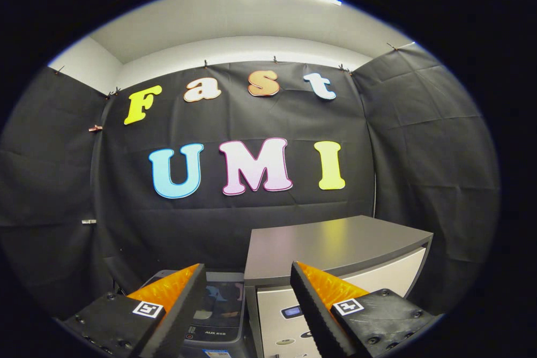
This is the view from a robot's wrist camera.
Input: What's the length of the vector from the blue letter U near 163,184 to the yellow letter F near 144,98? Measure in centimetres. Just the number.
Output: 78.3
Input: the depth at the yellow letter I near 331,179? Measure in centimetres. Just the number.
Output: 87.0
